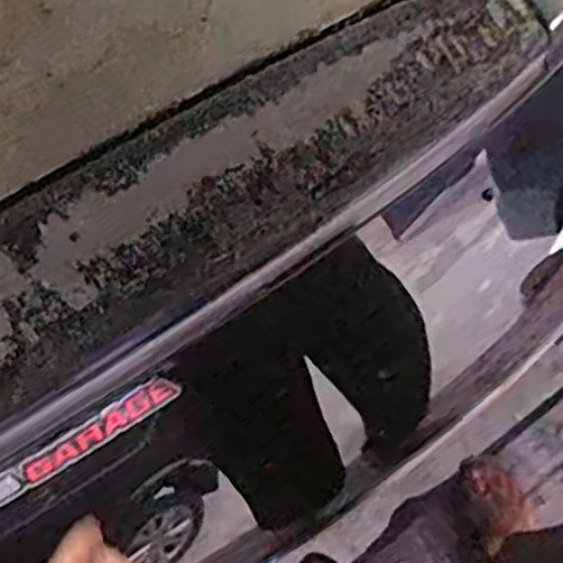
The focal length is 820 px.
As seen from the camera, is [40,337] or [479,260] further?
[479,260]

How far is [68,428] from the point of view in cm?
58.5

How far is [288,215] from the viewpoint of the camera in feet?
1.834

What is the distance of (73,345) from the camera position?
529 mm

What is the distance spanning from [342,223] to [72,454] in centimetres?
25.7

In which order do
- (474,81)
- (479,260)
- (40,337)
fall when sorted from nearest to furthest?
(40,337), (474,81), (479,260)

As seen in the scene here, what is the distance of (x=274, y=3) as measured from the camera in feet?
1.900

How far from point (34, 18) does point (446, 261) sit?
131.2cm

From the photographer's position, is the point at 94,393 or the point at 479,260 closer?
the point at 94,393

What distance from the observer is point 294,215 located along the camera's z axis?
1.835ft

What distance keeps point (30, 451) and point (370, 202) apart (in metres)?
0.295

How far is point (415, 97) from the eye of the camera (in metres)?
0.582

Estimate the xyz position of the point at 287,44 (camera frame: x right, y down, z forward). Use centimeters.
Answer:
(0.4, -16.7, 57.4)

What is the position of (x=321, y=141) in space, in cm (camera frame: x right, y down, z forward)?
(2.7, -9.7, 56.8)

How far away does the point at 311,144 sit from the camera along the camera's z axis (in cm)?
56.6

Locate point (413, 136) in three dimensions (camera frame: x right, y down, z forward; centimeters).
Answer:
(9.1, -10.2, 58.0)

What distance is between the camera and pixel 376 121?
57.5 centimetres

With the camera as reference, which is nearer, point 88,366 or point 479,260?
point 88,366

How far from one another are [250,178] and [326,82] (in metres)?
0.089

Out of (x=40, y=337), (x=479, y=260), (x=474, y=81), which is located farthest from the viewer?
(x=479, y=260)

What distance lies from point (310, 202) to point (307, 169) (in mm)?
23

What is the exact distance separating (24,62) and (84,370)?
218mm

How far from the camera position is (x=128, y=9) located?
1.859 feet
